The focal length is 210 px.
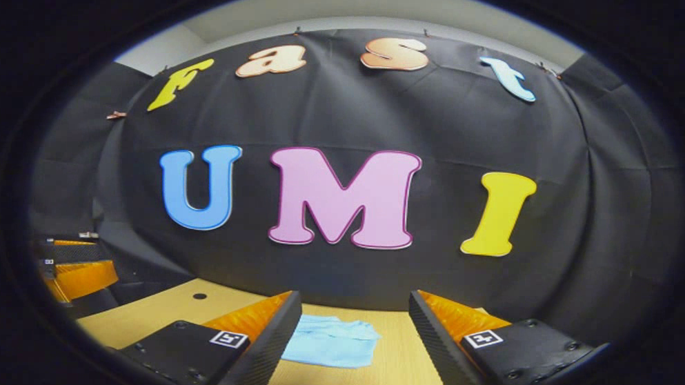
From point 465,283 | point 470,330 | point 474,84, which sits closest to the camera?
point 470,330

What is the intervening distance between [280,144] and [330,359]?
62.8cm

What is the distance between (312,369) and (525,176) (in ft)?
2.677

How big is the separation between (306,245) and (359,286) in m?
0.207

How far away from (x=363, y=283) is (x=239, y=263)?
0.408 meters

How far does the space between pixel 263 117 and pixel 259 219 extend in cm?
31.4

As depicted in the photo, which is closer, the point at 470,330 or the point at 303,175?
the point at 470,330

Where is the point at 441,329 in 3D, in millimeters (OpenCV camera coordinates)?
(50, 76, 73)

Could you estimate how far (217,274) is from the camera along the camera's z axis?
61.6cm

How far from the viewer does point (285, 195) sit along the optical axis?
1.686 feet

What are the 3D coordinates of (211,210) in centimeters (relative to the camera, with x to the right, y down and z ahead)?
(-41.5, 4.6, 55.6)

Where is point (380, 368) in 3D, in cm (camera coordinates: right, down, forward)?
(8.4, 47.2, 30.8)

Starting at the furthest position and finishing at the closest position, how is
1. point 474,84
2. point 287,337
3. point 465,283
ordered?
point 465,283
point 474,84
point 287,337

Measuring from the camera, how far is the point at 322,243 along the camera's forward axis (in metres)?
0.528

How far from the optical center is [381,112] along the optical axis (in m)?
0.453

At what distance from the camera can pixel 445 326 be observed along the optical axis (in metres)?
0.075

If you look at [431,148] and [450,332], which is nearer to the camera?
[450,332]

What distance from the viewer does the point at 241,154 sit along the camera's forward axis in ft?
1.671

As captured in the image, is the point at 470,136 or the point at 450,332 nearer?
the point at 450,332

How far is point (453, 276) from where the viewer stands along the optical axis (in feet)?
1.644

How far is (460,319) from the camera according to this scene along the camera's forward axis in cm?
7.8

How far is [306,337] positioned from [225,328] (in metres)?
0.536

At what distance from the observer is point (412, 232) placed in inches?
19.40
